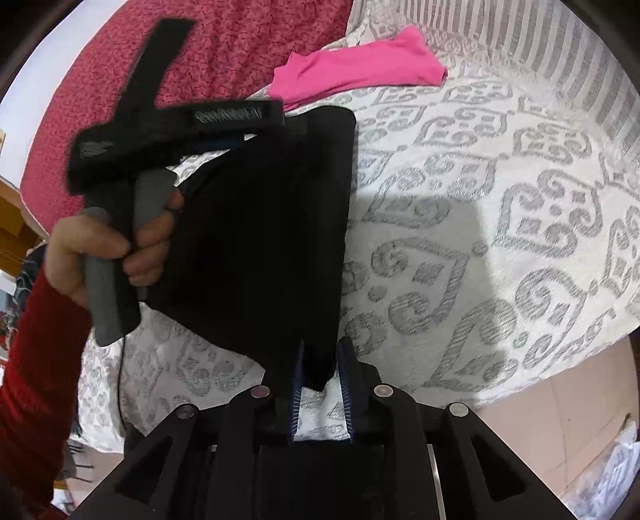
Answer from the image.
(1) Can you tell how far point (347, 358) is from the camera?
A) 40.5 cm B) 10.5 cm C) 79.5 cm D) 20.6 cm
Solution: B
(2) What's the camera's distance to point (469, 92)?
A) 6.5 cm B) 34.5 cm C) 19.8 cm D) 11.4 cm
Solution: C
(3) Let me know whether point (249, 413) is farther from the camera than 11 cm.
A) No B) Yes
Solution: A
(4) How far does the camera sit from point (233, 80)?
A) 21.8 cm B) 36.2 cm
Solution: B
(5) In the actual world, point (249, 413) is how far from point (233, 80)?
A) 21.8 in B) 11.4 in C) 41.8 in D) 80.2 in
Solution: A
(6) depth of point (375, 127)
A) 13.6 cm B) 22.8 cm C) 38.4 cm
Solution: B
